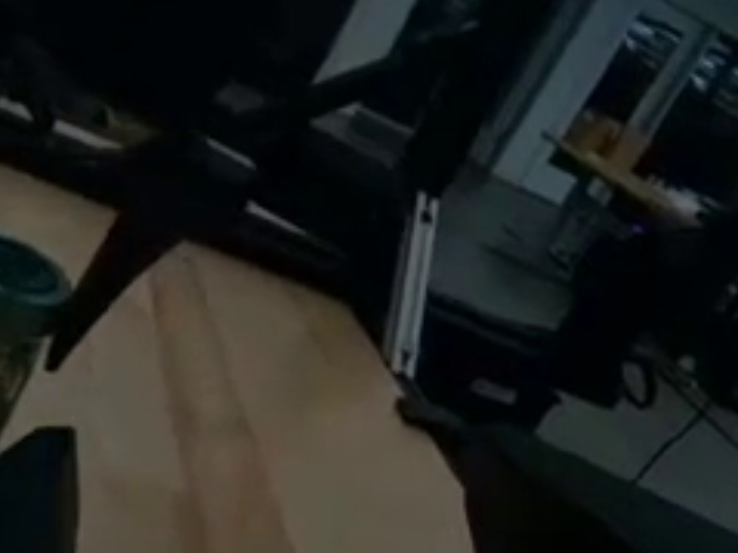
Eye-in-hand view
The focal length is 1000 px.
Am I right that the spot at pixel x=288, y=406 is closer to the camera than the spot at pixel x=649, y=548, or not?
[a] Yes
[b] No
b
Distance from camera: which is greater, the spot at pixel x=149, y=174 or the spot at pixel x=297, y=291?
[a] the spot at pixel x=297, y=291
[b] the spot at pixel x=149, y=174
a
The spot at pixel x=406, y=381 — depth?
[a] 34.2 centimetres
[b] 150.9 centimetres
[c] 316.8 centimetres
[d] 71.9 centimetres
d
Report the point-to-point distance between the spot at pixel x=149, y=174 and the spot at pixel x=288, y=406.
[a] 31.4 centimetres
[b] 60.2 centimetres
a
Which is further into the scene, the spot at pixel x=75, y=267 or the spot at pixel x=628, y=134?
[a] the spot at pixel x=75, y=267
[b] the spot at pixel x=628, y=134
b
